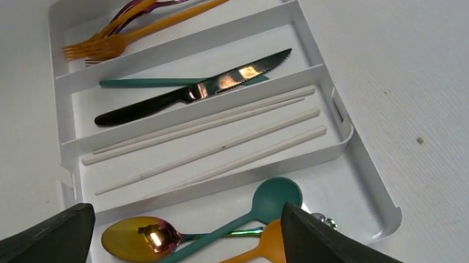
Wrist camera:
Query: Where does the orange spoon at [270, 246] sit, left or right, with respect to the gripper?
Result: From what I can see, right.
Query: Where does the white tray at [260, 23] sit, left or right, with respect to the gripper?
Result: From what I can see, right.
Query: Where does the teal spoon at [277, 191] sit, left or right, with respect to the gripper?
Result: From what I can see, right.
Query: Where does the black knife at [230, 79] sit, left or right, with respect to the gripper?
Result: From what I can see, right.
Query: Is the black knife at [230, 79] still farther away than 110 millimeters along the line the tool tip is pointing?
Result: yes
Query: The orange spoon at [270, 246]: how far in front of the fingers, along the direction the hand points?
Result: Looks like 64 millimeters.
